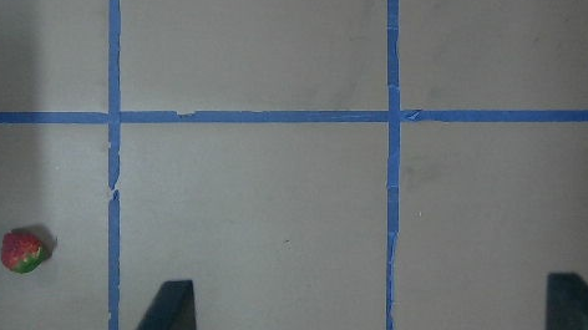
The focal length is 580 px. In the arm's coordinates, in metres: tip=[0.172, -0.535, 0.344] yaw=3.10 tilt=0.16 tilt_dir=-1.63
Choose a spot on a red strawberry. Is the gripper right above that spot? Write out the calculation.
Red strawberry: at (24, 252)
Where the gripper would land: (341, 170)
Error right in the picture: about -0.269 m
Error up in the picture: about -0.062 m
Picture right, in the arm's axes = (cos(yaw), sin(yaw)) = (cos(3.10), sin(3.10)) = (-0.999, 0.042)
Picture up, in the arm's axes = (-sin(yaw), cos(yaw)) = (-0.042, -0.999)
Move = error right * picture right + error up * picture up = -0.269 * (-0.999, 0.042) + (-0.062) * (-0.042, -0.999) = (0.271, 0.051) m
New position = tip + move = (0.172, -0.535) + (0.271, 0.051) = (0.443, -0.484) m
Distance to move = sqrt(0.271^2 + 0.051^2) = 0.276 m
Lined up (within 0.02 m)? 0.276 >= 0.02, so no
